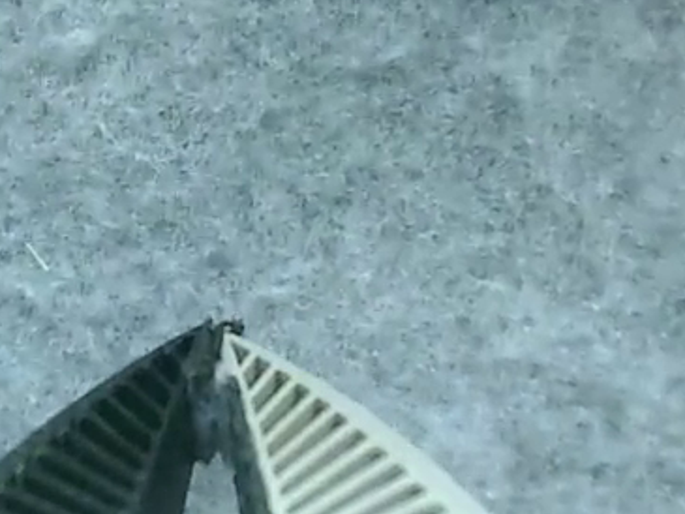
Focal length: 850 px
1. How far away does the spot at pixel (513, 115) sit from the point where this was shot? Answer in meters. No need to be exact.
0.14 meters
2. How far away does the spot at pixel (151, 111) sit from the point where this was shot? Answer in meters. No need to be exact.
0.14 meters
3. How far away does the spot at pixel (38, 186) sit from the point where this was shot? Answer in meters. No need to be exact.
0.14 meters
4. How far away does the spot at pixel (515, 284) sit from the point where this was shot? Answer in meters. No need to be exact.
0.14 meters
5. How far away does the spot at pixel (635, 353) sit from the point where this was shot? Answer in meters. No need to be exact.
0.14 meters
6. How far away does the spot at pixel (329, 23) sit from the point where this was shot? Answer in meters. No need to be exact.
0.14 meters
